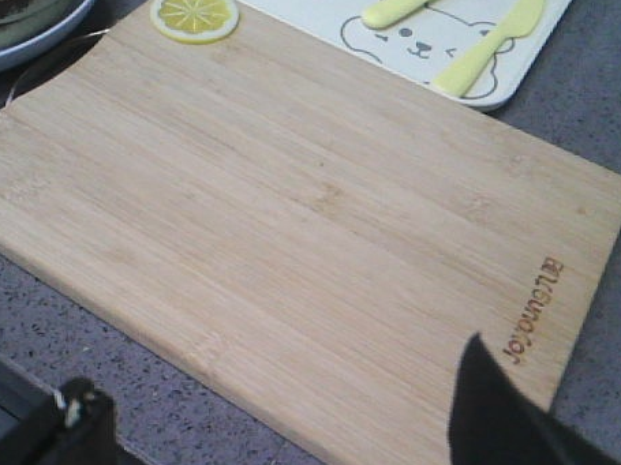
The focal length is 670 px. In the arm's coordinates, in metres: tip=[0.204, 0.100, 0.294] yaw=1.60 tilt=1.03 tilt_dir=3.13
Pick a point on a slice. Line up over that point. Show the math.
Slice: at (191, 14)
Where the gripper would land: below the image
Error right in the image ≈ -0.043 m
Error up in the image ≈ 0.348 m
Image right, in the arm's axes = (cos(yaw), sin(yaw)) = (cos(1.60), sin(1.60)) = (-0.029, 1.000)
Image up, in the arm's axes = (-sin(yaw), cos(yaw)) = (-1.000, -0.029)
Move = error right * image right + error up * image up = -0.043 * (-0.029, 1.000) + 0.348 * (-1.000, -0.029) = (-0.347, -0.053) m
Goal = tip + move = (0.204, 0.100) + (-0.347, -0.053) = (-0.143, 0.047) m
Distance to move = sqrt((-0.347)^2 + (-0.053)^2) = 0.351 m
Lined up to begin with (within 0.02 m)? 0.351 >= 0.02, so no
